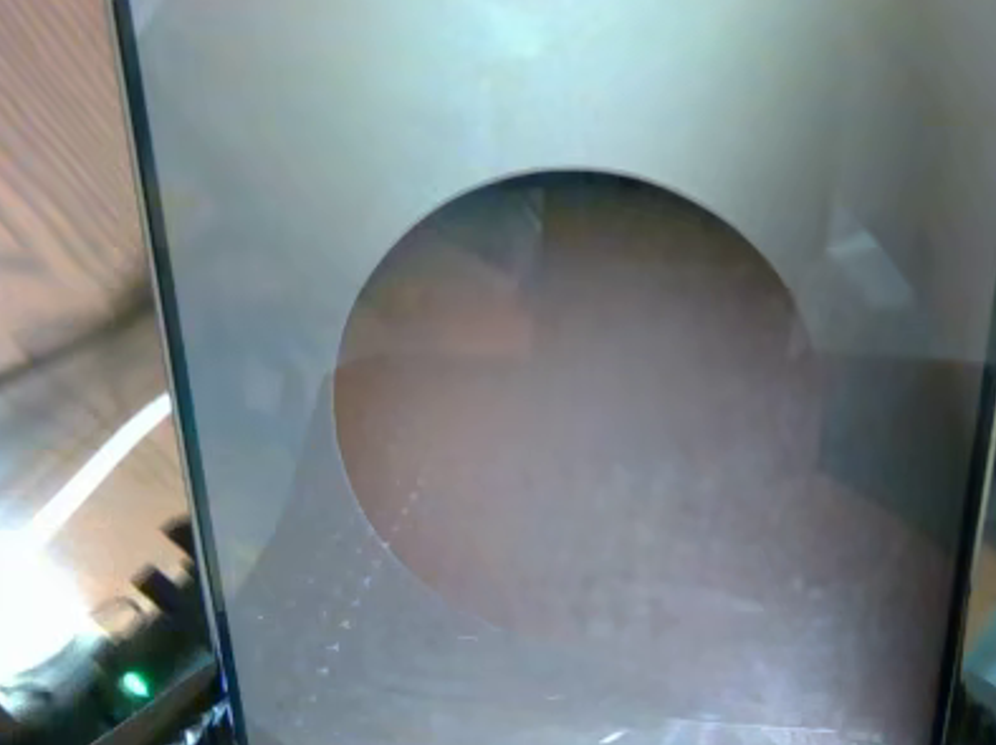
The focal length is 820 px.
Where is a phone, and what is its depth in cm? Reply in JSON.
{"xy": [585, 218], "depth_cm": 7.6}
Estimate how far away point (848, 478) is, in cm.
8.3
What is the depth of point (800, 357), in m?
0.080
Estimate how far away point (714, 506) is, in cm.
8.5
